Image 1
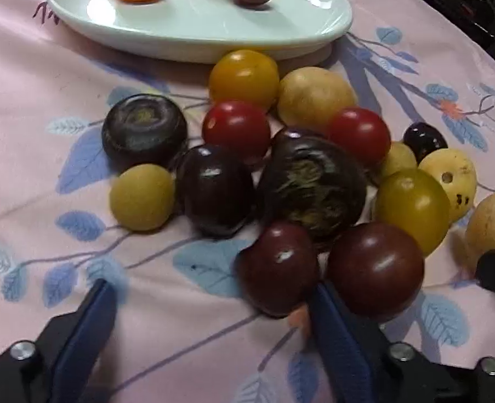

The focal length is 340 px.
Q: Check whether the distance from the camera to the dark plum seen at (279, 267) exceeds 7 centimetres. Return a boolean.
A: true
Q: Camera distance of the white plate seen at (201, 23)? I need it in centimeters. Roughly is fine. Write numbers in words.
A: twenty-three centimetres
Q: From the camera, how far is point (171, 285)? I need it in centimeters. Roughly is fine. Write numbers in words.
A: twelve centimetres
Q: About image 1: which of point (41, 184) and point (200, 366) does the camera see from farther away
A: point (41, 184)
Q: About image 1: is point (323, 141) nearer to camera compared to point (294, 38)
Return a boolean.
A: true
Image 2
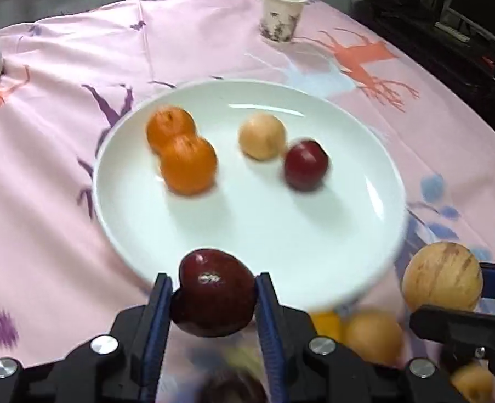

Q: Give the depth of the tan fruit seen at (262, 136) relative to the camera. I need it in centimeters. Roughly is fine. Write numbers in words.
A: twenty-nine centimetres
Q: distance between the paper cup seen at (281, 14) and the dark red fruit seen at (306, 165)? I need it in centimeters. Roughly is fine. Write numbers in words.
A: thirty centimetres
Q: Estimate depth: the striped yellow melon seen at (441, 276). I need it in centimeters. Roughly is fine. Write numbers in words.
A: thirteen centimetres
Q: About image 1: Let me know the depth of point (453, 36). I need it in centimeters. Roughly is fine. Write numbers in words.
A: thirty-four centimetres
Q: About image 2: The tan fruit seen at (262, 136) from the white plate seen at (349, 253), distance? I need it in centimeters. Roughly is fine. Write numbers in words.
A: twelve centimetres
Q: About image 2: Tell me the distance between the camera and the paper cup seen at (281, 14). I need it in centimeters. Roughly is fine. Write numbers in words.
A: forty-five centimetres
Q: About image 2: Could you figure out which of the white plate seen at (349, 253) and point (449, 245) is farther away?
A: the white plate seen at (349, 253)
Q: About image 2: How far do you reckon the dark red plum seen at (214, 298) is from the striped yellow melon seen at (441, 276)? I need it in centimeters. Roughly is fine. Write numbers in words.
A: ten centimetres
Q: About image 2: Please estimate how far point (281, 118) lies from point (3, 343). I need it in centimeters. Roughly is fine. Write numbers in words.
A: thirty-three centimetres
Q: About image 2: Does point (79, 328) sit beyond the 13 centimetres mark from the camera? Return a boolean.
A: true
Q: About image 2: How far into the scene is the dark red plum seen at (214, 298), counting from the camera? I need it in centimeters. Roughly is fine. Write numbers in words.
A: eleven centimetres
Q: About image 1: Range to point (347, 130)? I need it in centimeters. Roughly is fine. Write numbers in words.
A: fifteen centimetres
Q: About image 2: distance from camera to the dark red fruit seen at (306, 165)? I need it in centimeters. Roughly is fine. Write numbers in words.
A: twenty-seven centimetres
